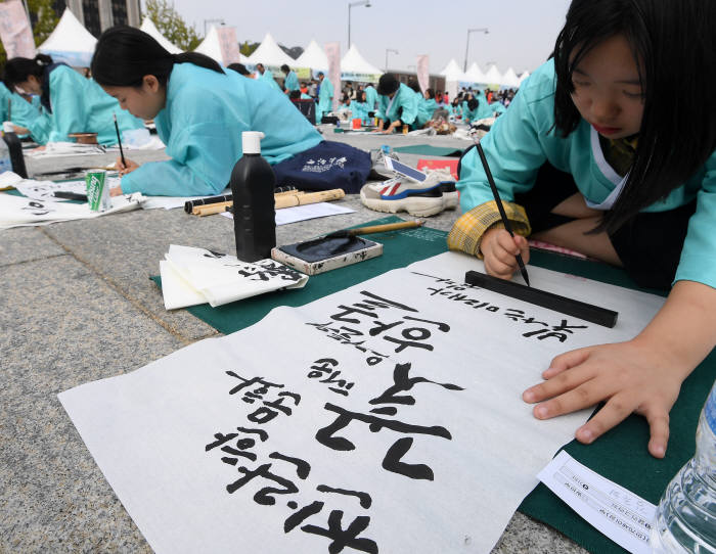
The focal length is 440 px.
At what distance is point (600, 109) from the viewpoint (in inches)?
27.7

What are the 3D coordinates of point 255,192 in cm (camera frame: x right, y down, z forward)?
(-24, -20, 105)

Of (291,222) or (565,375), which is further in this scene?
(291,222)

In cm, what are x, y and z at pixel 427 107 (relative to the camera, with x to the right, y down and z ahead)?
(119, -292, 759)

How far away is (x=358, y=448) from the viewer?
1.77 ft

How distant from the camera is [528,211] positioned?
4.38 ft

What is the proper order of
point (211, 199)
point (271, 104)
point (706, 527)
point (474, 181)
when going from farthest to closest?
point (271, 104) → point (211, 199) → point (474, 181) → point (706, 527)

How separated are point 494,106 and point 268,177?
10.2m

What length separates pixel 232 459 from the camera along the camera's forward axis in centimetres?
52

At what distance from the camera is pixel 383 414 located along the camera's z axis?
601mm

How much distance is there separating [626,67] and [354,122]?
7.10 meters

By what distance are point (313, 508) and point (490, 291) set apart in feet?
2.27

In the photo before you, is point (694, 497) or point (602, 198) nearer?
point (694, 497)

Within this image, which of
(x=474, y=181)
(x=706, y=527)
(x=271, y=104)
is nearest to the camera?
(x=706, y=527)

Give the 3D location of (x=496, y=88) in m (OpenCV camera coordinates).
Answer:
(6.55, -8.92, 20.83)

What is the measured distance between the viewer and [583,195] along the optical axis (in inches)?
46.8

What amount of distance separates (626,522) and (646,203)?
0.57 meters

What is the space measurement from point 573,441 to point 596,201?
0.76m

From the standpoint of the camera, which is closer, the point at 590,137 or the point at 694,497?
the point at 694,497

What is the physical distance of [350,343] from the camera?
30.5 inches

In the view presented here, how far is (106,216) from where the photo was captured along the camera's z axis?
5.61 feet

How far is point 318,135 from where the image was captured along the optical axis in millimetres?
2418

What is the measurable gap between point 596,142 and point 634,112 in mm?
271
